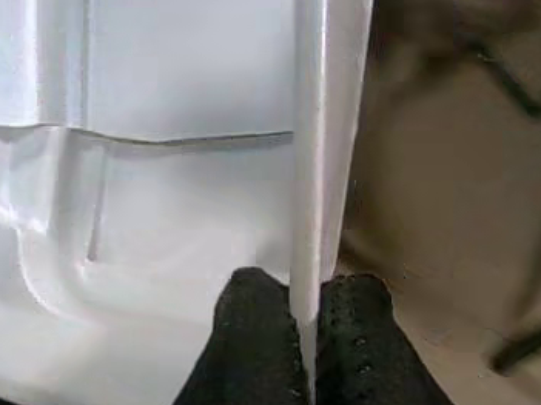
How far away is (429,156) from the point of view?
0.822 metres

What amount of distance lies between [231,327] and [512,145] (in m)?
0.831

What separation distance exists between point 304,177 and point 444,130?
0.795 metres

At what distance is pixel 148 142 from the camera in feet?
0.554

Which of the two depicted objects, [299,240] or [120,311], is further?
[120,311]

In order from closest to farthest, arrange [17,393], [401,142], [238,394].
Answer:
[238,394], [17,393], [401,142]

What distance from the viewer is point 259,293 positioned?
0.079 meters

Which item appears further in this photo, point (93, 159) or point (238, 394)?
point (93, 159)

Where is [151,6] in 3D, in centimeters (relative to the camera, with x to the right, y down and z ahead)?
(-3.0, -5.0, 16.3)

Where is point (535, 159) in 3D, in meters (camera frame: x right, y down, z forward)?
(0.348, -0.056, 0.828)

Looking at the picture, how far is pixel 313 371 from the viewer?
7.8 cm

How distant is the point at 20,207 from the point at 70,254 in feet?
0.060

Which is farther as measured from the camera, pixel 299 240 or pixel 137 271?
pixel 137 271

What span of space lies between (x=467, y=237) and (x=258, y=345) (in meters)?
0.756

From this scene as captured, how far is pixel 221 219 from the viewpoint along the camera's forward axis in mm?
160

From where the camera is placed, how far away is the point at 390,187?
0.801 metres

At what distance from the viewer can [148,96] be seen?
0.548 ft

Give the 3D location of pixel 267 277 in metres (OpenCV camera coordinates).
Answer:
(0.000, 0.010, 0.084)

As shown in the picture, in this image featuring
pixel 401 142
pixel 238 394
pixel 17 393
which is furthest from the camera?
pixel 401 142

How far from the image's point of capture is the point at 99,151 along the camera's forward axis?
0.570 ft

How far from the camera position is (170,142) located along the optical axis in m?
0.166

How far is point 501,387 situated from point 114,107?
0.642 meters
